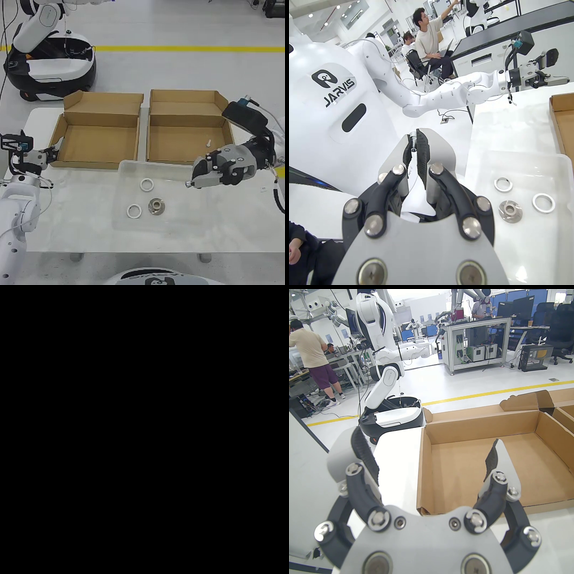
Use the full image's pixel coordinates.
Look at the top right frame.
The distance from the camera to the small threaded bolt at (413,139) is 13 centimetres.
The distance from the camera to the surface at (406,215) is 44 centimetres.
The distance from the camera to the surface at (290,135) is 16 centimetres.
